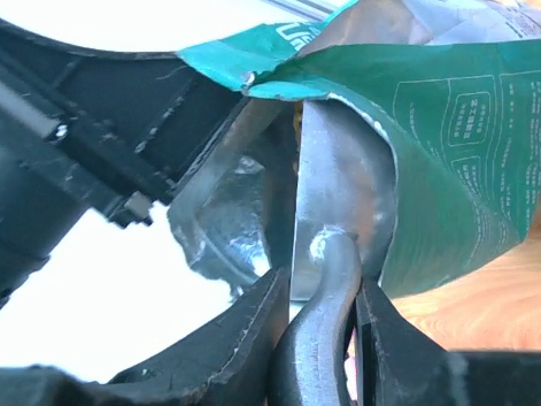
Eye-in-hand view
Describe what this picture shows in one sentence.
A black gripper holds a metal scoop at the mouth of an open green bag, with another black mechanical part to the left and a wooden surface at the lower right.

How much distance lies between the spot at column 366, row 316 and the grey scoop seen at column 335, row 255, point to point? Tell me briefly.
Close to 3.8 cm.

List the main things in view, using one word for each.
Scoop, bag, gripper, table

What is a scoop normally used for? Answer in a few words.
Scooping up loose dry goods

